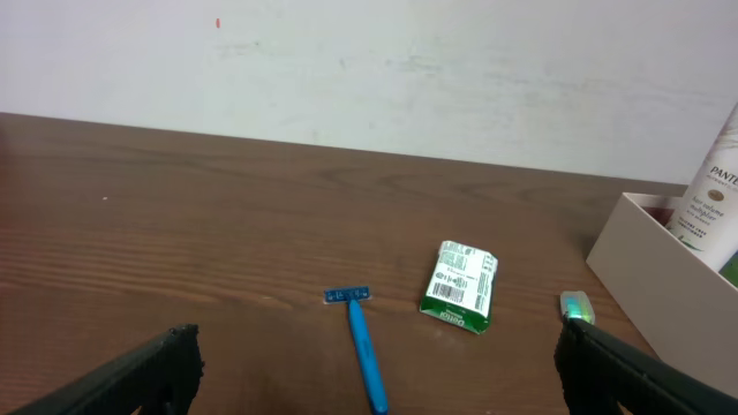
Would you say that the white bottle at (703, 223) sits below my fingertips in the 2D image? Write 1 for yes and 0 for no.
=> 0
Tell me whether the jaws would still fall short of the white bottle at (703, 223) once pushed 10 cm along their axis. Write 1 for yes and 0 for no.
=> 1
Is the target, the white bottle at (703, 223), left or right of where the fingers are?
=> right
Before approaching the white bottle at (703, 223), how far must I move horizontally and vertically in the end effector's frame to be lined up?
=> 27.2 cm right, 7.2 cm down
